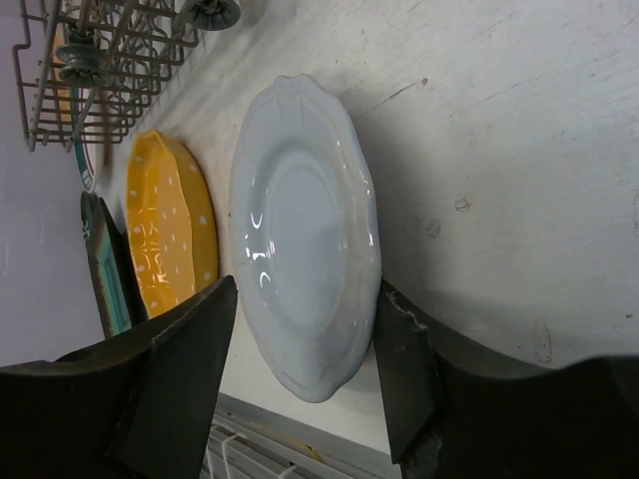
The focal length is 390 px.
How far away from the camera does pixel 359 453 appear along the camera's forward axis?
20.6 centimetres

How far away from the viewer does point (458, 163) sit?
13.7 cm

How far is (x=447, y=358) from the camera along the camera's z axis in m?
0.075

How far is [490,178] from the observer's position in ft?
0.422

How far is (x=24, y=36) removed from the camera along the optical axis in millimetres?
765

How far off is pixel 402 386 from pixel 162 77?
0.336 meters

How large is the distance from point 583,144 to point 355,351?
0.328 feet

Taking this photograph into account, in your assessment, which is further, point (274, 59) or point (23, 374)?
point (274, 59)

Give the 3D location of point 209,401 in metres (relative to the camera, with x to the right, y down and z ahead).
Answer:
(-0.032, 0.045, 0.112)

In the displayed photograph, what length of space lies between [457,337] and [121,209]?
0.572m

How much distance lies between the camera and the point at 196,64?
0.975ft

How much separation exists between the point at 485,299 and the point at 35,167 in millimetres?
879

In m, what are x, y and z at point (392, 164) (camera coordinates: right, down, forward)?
(0.030, -0.033, 0.160)

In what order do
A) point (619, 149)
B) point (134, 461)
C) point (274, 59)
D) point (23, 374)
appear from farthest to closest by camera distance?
point (274, 59) > point (619, 149) > point (134, 461) > point (23, 374)

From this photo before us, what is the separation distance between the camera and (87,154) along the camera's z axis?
0.654 m

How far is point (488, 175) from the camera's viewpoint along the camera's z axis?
0.129 metres

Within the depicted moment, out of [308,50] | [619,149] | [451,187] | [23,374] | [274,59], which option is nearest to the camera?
[23,374]

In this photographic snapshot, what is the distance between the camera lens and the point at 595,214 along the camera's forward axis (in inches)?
4.20

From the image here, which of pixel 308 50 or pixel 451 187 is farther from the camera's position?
pixel 308 50

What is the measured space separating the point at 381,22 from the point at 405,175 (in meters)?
0.062

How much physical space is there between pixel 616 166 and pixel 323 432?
19.6cm

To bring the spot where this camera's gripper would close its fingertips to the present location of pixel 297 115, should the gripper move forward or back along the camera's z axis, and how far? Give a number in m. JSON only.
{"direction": "forward", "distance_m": 0.022}

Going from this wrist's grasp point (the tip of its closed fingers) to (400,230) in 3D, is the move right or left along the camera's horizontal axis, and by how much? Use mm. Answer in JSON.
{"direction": "right", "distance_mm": 40}

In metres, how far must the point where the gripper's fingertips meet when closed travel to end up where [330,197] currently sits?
0.046

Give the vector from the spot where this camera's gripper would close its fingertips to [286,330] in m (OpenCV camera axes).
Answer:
(-0.011, 0.028, 0.052)

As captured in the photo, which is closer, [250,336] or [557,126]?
[557,126]

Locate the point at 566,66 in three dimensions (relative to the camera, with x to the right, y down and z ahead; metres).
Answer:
(0.069, -0.050, 0.107)
